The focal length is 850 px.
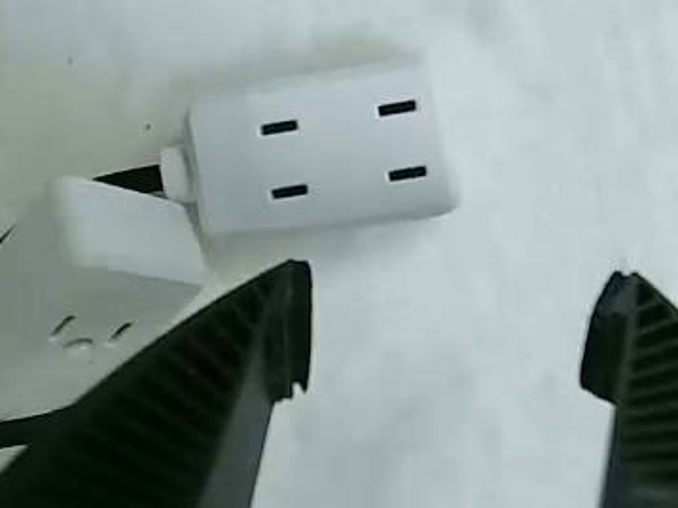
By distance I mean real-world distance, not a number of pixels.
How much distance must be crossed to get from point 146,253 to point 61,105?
1.81 inches

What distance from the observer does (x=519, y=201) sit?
17.4cm

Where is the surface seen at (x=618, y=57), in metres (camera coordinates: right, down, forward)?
(0.056, -0.039, 0.167)

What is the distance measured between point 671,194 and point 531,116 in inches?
1.30

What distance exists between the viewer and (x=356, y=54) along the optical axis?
0.170m

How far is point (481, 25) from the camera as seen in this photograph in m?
0.167

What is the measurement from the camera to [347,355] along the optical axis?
0.602 feet

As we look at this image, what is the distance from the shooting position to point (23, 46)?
0.568 feet

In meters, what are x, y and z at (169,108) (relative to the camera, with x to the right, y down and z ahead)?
(-0.035, -0.030, 0.174)

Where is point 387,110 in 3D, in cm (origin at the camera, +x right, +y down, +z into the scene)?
(0.9, -2.6, 15.4)

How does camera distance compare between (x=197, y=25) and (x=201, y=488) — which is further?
(x=197, y=25)

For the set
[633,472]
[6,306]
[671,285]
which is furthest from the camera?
[671,285]

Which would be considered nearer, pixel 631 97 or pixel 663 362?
pixel 663 362

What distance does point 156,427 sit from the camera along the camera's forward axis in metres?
0.099

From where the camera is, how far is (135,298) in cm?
15.2

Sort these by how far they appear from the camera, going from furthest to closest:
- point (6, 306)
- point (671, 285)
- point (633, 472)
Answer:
point (671, 285) → point (6, 306) → point (633, 472)

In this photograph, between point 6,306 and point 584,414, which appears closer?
point 6,306

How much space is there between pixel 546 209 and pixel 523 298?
1.9cm

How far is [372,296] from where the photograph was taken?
0.180 metres

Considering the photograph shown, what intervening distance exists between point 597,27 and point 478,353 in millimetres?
71

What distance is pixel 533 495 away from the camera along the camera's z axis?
188mm

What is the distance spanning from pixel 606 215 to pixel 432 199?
4.2cm
